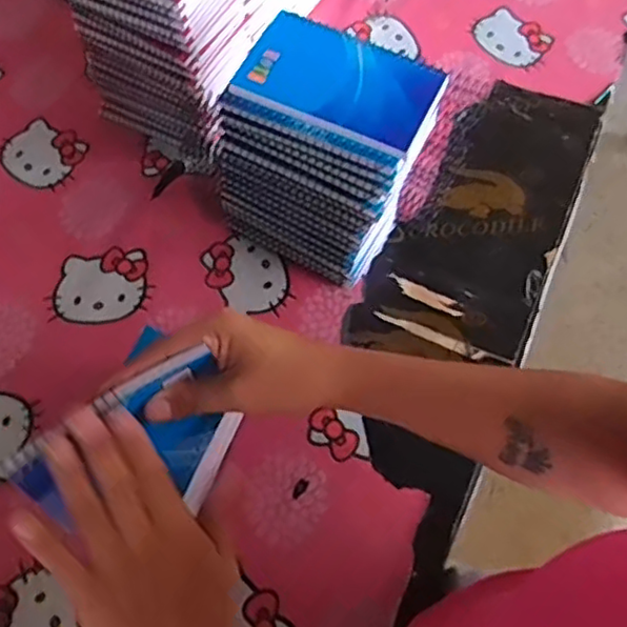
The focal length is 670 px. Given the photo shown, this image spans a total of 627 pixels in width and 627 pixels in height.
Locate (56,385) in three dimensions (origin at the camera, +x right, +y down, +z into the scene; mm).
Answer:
(-219, 61, 563)

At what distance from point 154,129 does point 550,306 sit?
1329 millimetres

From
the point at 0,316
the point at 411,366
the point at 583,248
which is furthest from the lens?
the point at 583,248

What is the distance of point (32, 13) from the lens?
72.6 centimetres

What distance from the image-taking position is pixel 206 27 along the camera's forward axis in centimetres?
52.6

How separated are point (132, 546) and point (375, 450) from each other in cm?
22.3

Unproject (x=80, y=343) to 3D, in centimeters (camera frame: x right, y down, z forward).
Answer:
(-20.4, 2.6, 57.8)

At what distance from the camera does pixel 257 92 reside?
1.463ft

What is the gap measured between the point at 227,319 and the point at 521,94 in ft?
1.545

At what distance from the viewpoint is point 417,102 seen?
449mm

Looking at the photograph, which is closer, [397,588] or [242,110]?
[242,110]

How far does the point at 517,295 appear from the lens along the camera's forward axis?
624 millimetres

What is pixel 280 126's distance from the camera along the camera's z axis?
1.456ft

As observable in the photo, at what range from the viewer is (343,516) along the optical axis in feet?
1.758

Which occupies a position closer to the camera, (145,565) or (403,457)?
(145,565)

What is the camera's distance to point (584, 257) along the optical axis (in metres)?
1.676

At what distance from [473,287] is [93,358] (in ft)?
1.134

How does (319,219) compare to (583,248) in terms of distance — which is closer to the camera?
(319,219)

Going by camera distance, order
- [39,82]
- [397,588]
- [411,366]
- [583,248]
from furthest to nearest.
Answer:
[583,248]
[39,82]
[397,588]
[411,366]

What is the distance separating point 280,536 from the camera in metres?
0.525

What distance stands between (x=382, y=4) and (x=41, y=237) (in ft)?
1.535

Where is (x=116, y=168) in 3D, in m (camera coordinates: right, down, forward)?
(-0.200, -0.146, 0.653)

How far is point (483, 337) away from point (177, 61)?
0.355 metres
